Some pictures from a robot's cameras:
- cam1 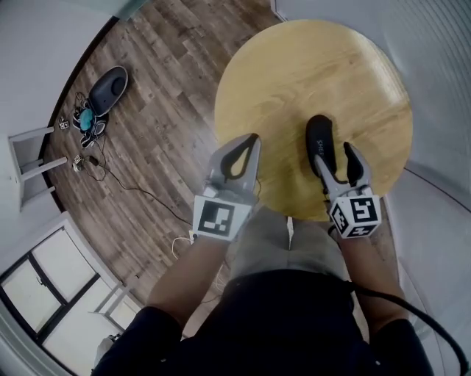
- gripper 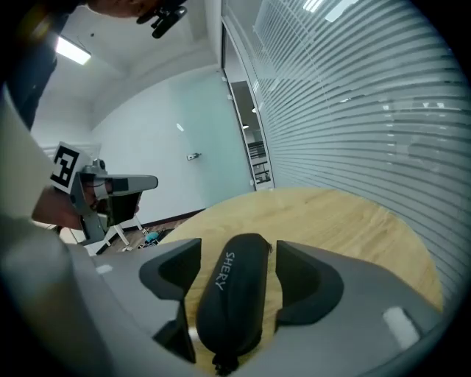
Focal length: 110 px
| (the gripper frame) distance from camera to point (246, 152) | 5.6ft |
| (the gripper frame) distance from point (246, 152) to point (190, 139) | 2.9ft |
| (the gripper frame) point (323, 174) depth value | 1.3ft |
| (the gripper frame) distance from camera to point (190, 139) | 5.1ft |
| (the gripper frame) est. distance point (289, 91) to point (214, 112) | 4.6ft |
